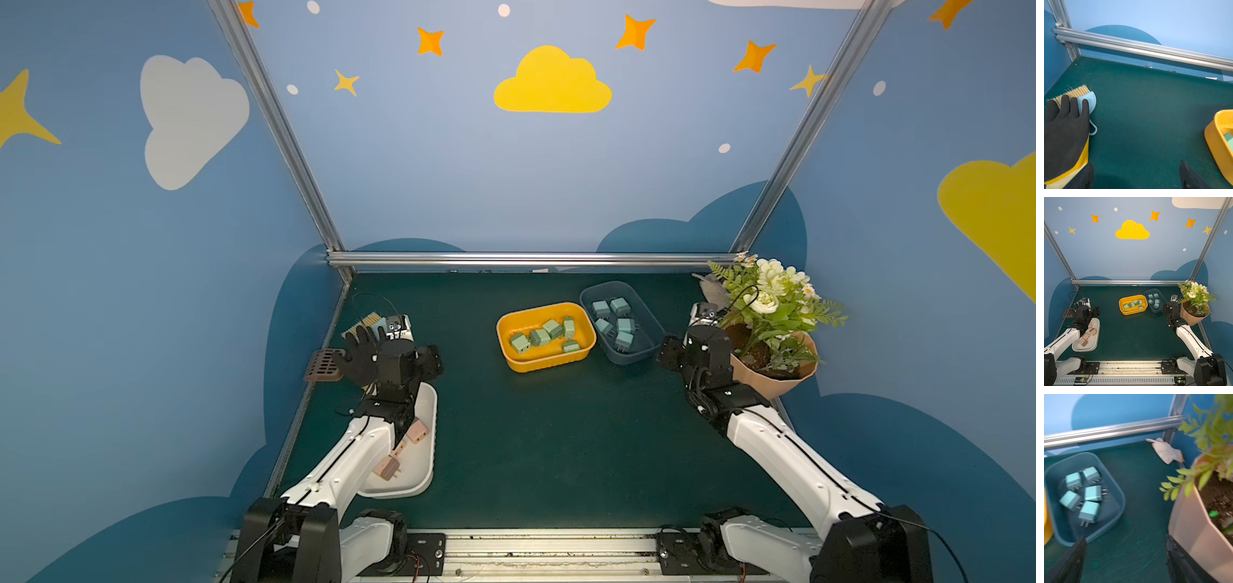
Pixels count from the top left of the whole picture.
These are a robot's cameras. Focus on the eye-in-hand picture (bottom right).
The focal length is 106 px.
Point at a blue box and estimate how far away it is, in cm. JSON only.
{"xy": [1116, 485], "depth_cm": 28.3}
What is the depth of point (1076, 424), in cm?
40.0
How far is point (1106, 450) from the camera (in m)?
0.470
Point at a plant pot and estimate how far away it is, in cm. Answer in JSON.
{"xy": [1189, 524], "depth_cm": 16.9}
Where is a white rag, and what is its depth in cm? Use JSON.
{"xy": [1165, 450], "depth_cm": 43.5}
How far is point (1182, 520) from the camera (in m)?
0.186
